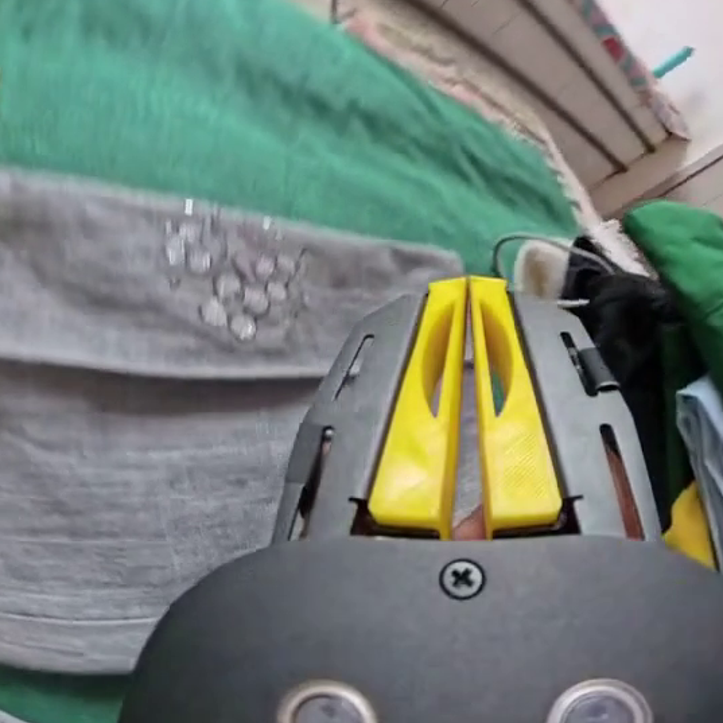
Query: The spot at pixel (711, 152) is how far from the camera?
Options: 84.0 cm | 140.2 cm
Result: 140.2 cm
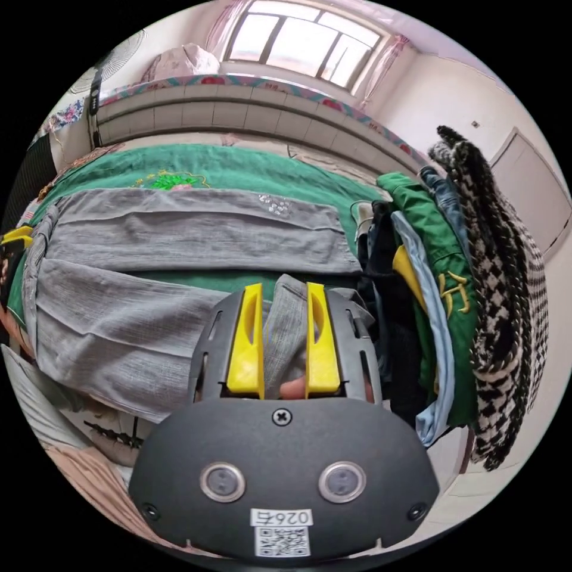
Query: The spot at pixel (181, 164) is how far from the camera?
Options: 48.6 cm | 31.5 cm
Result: 48.6 cm
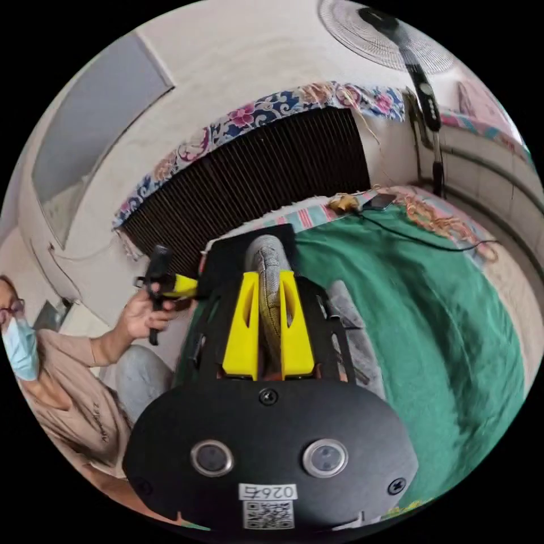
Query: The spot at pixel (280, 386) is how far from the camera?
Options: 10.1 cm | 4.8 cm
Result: 4.8 cm
